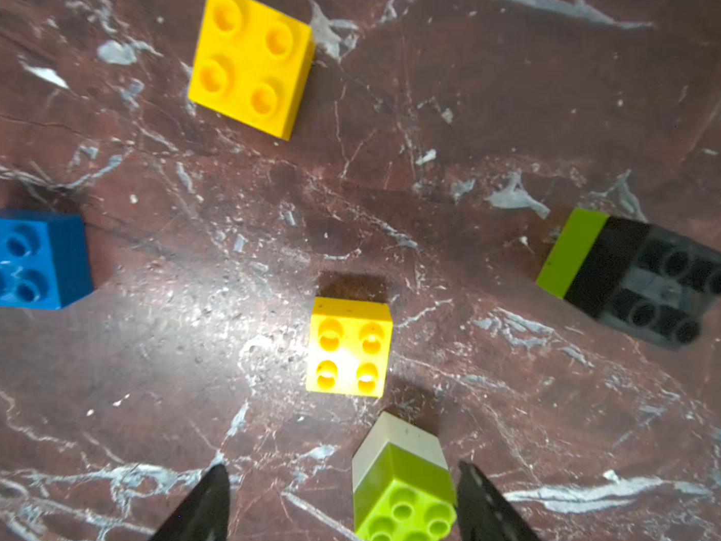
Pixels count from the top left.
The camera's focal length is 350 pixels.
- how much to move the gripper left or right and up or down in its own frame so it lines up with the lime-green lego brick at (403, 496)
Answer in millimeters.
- right by 22 millimeters, then down by 39 millimeters
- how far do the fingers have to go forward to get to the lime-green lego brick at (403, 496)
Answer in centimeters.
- approximately 2.3 centimeters
